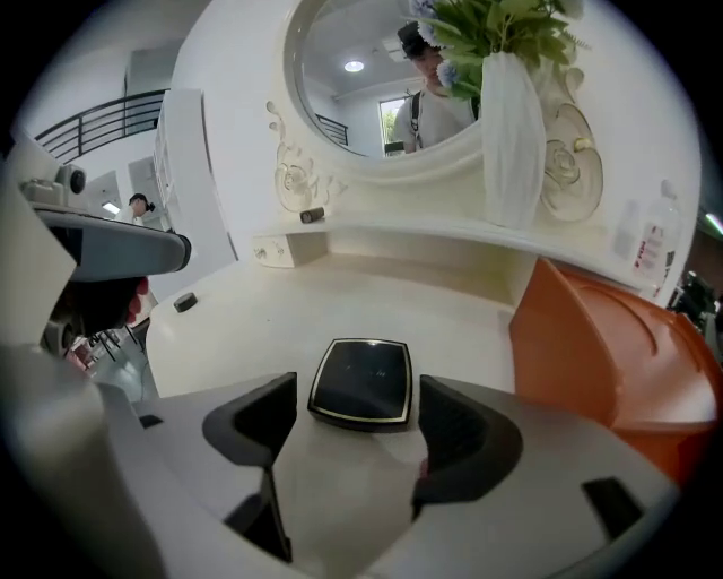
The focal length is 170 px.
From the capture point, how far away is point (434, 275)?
0.259m

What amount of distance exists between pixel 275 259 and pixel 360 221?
22.6cm

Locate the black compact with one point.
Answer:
(362,383)

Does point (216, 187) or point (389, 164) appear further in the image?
point (216, 187)

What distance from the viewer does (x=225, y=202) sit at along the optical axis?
2.641 ft

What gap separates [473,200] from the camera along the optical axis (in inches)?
8.13

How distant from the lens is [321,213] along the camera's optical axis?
0.315m

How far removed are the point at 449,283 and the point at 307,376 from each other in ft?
0.729

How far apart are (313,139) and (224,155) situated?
0.779 metres

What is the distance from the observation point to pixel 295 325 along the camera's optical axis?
19.9 cm

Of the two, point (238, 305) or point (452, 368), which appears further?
point (238, 305)

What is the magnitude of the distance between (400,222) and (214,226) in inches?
48.69

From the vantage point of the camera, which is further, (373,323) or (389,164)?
(389,164)

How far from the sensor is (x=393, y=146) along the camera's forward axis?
248 millimetres

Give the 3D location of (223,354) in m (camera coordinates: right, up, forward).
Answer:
(-0.157, -0.072, 0.163)

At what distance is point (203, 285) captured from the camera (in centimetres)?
35.8

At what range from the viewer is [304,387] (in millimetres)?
129

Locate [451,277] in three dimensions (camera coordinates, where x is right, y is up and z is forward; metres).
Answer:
(0.148, 0.024, 0.249)
